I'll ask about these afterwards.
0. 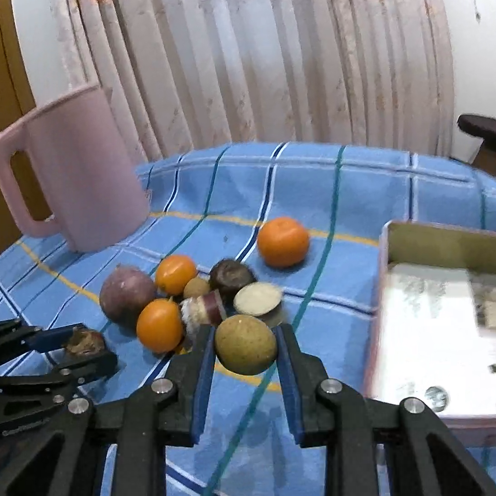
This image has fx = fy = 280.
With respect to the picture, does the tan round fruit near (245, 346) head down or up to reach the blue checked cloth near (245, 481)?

down

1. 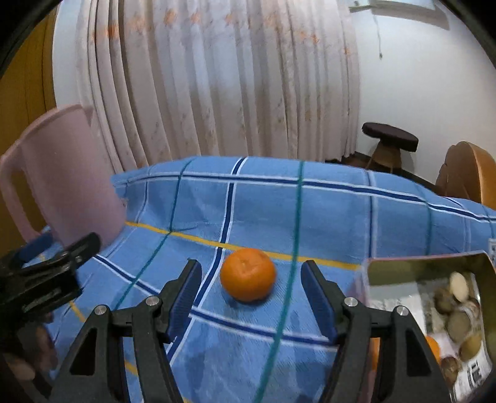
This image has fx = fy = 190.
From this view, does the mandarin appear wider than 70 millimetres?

no

